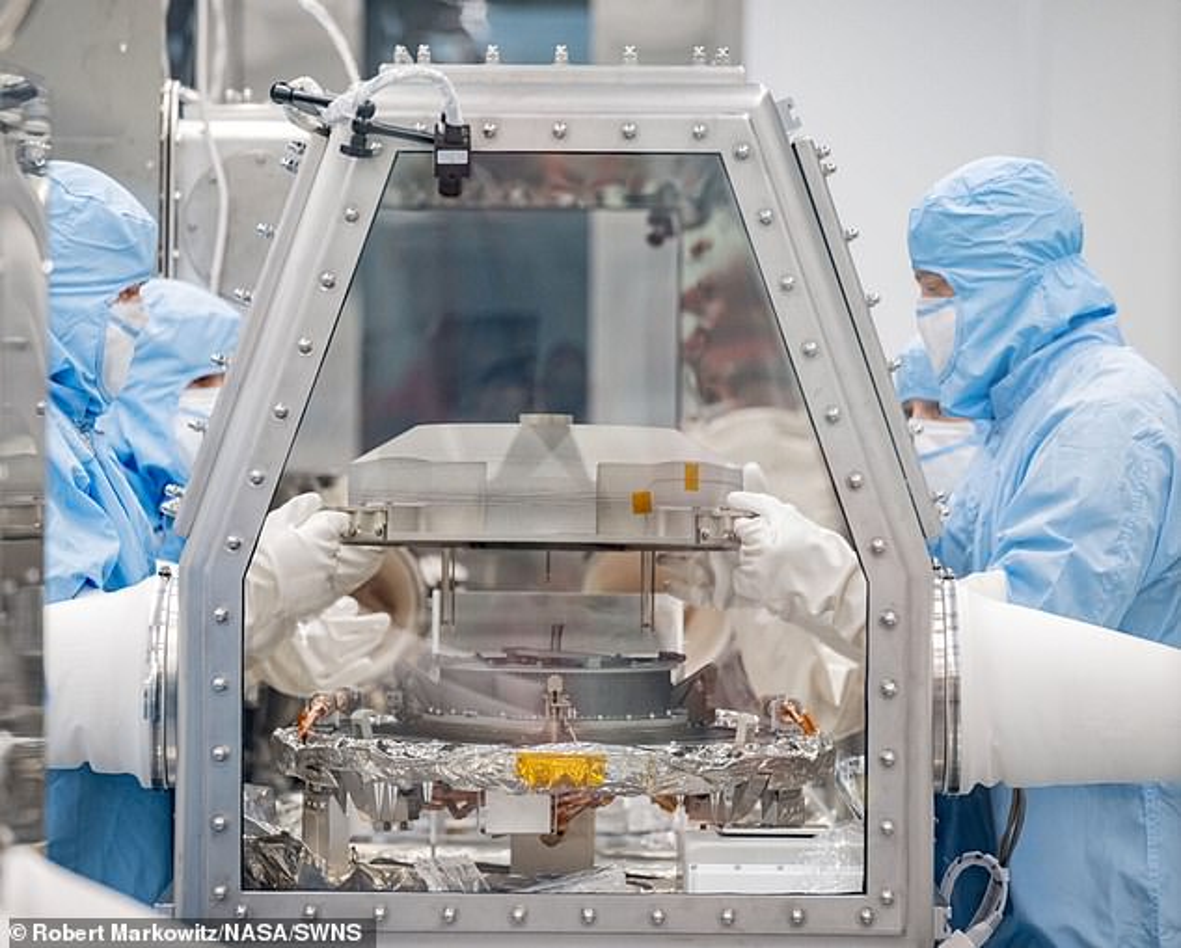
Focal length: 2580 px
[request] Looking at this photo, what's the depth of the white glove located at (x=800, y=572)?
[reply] Approximately 3.22 m.
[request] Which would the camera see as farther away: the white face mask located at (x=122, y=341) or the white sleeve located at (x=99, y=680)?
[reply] The white face mask.
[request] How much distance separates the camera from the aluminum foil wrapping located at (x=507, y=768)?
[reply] Approximately 3.09 m.
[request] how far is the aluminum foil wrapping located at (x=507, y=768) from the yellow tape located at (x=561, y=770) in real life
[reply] Approximately 0.07 m.
